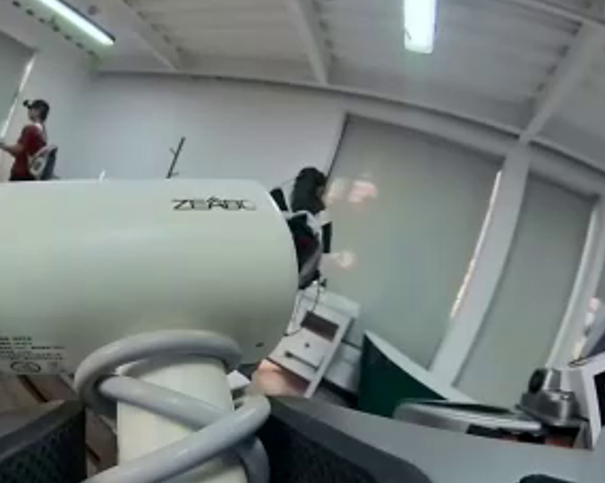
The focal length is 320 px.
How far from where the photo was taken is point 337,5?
7.904 ft

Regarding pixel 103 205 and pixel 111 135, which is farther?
pixel 111 135

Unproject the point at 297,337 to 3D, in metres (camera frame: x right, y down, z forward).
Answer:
(-0.019, 0.816, 2.803)

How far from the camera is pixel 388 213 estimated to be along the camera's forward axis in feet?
11.296

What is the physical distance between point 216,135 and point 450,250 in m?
2.796

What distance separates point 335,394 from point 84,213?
11.008ft

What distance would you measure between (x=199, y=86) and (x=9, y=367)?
4431 millimetres

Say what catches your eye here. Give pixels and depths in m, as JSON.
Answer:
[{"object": "hair dryer", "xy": [124, 269], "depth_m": 0.072}]

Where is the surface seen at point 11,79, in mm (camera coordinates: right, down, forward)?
(-3862, -2454, 2995)

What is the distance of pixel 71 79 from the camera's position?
3.858 m

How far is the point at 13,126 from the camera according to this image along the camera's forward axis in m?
3.245

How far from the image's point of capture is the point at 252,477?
0.079 meters

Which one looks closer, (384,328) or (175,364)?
(175,364)

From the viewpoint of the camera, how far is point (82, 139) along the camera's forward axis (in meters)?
4.068

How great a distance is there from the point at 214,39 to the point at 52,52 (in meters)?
2.727

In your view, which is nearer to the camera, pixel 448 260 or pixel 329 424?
pixel 329 424

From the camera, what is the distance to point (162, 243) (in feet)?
0.257

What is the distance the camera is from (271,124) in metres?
3.605
